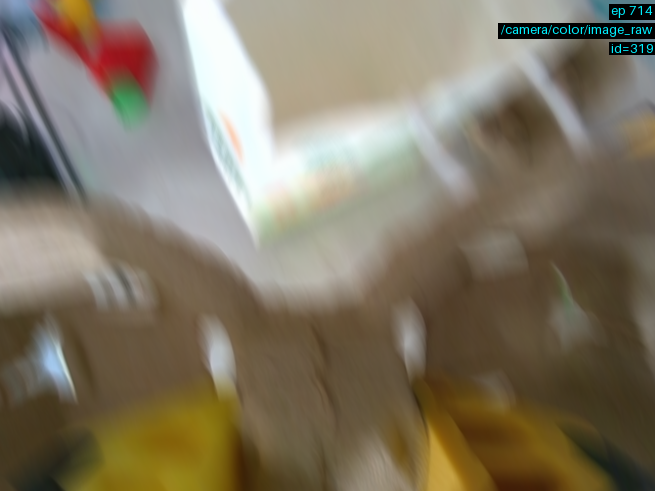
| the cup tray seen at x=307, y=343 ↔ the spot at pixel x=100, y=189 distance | 51 centimetres |
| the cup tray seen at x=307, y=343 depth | 7 centimetres |
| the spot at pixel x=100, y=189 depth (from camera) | 49 centimetres |
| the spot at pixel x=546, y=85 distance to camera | 44 centimetres |
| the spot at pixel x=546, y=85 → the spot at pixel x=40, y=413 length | 52 centimetres |
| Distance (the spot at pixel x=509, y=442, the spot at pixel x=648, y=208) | 5 centimetres |
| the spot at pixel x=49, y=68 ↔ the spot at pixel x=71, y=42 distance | 5 centimetres |
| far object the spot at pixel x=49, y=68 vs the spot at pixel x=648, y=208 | the spot at pixel x=49, y=68 |
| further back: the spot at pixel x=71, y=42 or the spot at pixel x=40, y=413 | the spot at pixel x=71, y=42 |
